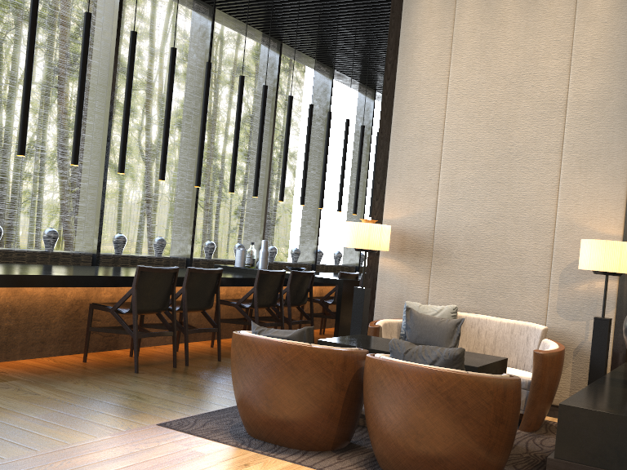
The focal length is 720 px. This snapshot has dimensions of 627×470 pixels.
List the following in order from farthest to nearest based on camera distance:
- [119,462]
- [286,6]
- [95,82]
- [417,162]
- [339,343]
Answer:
[286,6], [95,82], [417,162], [339,343], [119,462]

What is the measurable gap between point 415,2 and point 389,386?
383 centimetres

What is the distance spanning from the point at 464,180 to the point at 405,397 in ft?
9.28

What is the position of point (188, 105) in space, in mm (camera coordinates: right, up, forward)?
(-1525, 1585, 8928)

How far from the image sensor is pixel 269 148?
10.4 meters

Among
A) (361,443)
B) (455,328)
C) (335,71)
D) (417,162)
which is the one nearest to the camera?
(361,443)

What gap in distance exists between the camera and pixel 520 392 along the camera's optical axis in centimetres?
346

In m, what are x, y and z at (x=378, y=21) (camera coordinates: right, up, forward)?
(0.81, 2.65, 9.02)

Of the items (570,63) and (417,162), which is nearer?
(570,63)

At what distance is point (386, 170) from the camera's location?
6.16 meters

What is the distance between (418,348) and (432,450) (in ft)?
1.56

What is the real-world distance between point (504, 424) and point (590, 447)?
42cm

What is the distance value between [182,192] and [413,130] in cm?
381

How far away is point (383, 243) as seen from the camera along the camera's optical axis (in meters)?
5.73

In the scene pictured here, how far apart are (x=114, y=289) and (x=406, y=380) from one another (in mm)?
3802

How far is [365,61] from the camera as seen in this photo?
10976 mm

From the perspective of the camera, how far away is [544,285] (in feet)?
17.7

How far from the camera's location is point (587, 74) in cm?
533

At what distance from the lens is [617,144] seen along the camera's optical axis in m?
5.19

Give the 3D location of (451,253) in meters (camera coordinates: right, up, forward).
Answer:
(1.11, -0.15, 5.80)

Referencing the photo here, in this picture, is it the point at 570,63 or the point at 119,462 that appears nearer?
the point at 119,462

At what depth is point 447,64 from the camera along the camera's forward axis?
5.92 metres

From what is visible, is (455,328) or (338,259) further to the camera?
(338,259)
